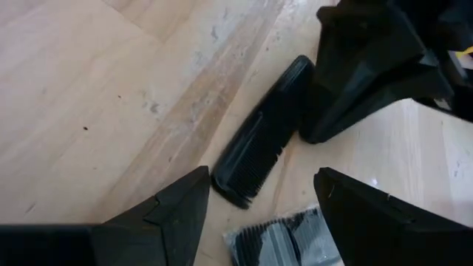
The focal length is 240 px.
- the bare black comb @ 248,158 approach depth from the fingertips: 1.9 centimeters
